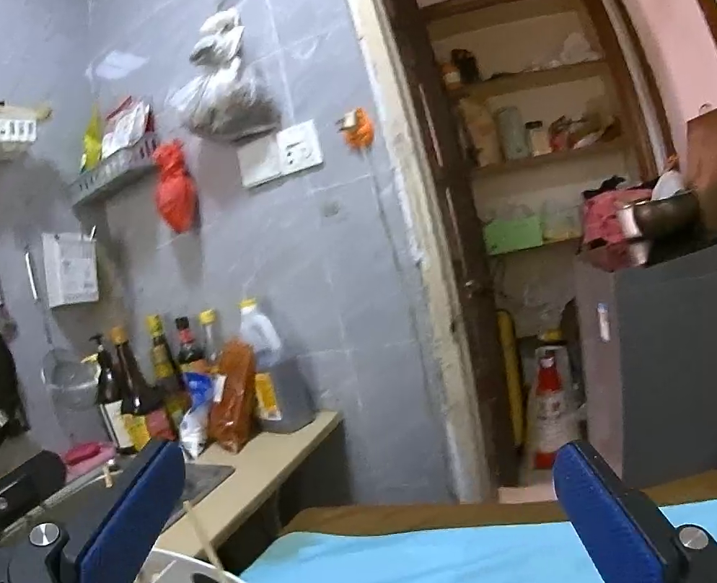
With the spot at (383, 456) as zero, what's the depth of the spot at (600, 397)?

The spot at (600, 397) sits 0.38 m further back.

Measure how far the spot at (530, 225) and the spot at (254, 118) are from each other.

It comes to 1.35 m.

Between the spot at (254, 118) and the spot at (534, 195), which is further from where the shot was taken?

The spot at (534, 195).

Find the distance between the spot at (530, 225) and the camera.

The depth is 1.76 m.

Find which of the spot at (617, 172) and the spot at (649, 492) lies farther from the camera.

The spot at (617, 172), it's more distant.

